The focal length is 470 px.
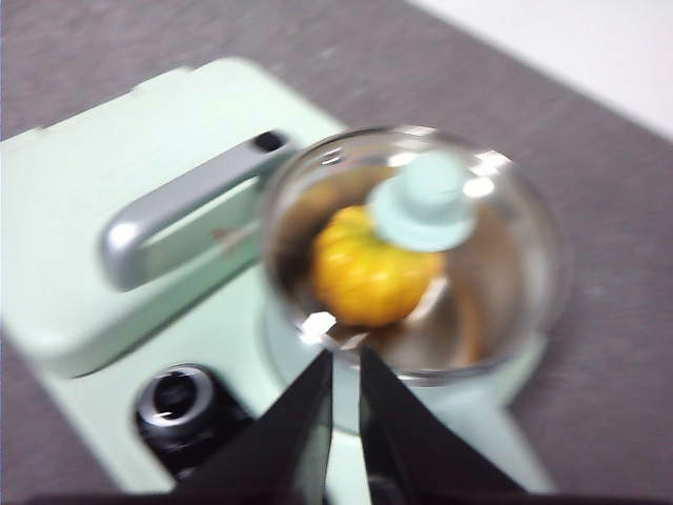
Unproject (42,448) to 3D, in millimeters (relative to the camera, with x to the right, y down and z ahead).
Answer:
(-188, 123, 296)

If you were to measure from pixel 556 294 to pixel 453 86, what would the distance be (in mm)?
423

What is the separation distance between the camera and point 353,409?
0.241 metres

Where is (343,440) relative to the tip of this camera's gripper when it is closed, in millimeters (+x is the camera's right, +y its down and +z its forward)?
(-2, 76, 143)

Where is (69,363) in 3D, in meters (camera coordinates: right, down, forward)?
(-0.148, 0.061, 0.257)

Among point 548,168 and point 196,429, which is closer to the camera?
point 196,429

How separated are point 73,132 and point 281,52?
0.320 metres

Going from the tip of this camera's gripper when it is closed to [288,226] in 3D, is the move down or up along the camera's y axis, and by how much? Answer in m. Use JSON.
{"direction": "up", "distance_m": 0.044}

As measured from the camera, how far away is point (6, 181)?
30.6 centimetres

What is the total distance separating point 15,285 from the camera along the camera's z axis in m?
0.263

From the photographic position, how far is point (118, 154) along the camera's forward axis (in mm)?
330

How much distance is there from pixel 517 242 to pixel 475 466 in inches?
8.27

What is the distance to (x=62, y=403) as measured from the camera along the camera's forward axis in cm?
26.2

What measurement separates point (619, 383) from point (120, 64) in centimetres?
58.6

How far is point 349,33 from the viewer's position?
636mm

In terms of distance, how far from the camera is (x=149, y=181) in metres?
0.317

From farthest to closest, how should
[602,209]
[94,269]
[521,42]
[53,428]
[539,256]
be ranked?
1. [521,42]
2. [602,209]
3. [53,428]
4. [94,269]
5. [539,256]

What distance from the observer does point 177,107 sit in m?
0.367

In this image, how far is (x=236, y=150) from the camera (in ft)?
0.952

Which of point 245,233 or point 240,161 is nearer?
point 240,161

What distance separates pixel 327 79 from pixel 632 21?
1.160ft

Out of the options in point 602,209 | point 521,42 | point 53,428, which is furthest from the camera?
point 521,42

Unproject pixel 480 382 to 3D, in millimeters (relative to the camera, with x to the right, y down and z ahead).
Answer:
(61, 60, 216)

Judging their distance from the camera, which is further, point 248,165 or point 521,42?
point 521,42

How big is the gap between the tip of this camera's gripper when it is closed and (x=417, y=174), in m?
0.110

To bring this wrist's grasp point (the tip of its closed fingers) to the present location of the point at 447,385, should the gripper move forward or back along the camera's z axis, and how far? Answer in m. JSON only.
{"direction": "forward", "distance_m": 0.084}

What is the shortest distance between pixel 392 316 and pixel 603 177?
35.7 cm
